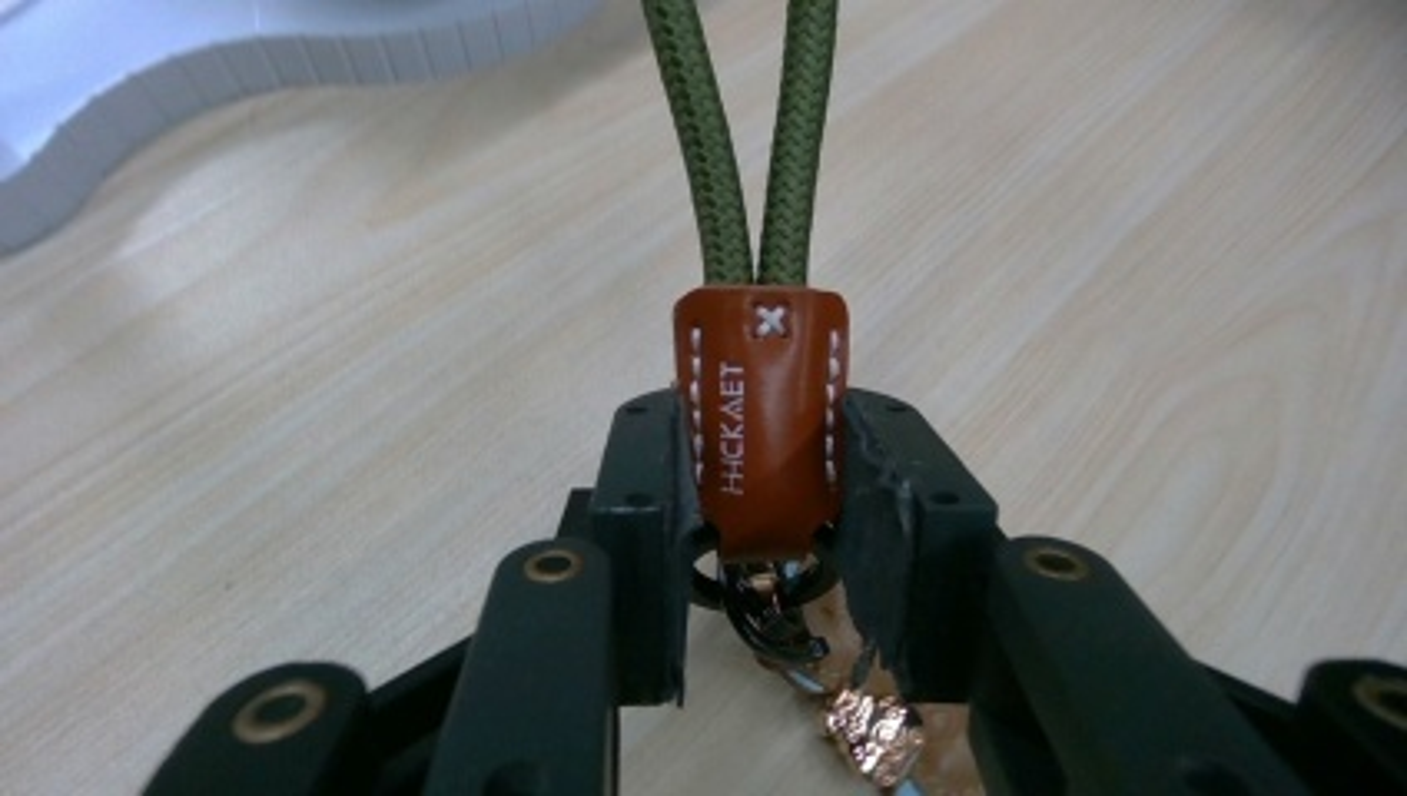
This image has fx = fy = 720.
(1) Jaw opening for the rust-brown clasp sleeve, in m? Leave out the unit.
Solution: 0.02
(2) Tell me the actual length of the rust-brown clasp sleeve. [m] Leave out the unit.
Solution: 0.03
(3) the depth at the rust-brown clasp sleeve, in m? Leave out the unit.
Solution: 0.09
